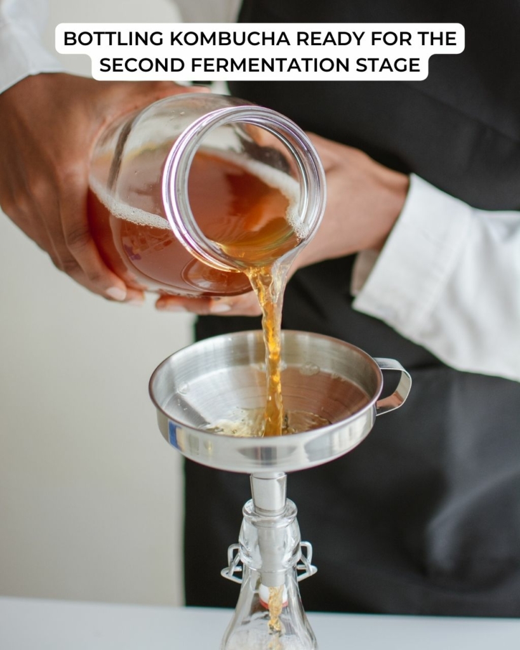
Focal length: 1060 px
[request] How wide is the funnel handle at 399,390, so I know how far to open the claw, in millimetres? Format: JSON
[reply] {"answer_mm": 17}
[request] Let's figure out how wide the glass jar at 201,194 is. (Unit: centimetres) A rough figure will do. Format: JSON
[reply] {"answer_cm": 11}
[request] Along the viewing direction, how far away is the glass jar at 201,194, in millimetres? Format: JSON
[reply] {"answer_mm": 607}
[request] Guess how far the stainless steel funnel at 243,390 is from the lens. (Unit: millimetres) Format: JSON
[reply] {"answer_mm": 559}
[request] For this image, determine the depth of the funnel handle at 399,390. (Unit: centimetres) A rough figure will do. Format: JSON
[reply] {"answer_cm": 53}
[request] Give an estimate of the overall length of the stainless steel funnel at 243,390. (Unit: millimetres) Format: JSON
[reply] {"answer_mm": 128}
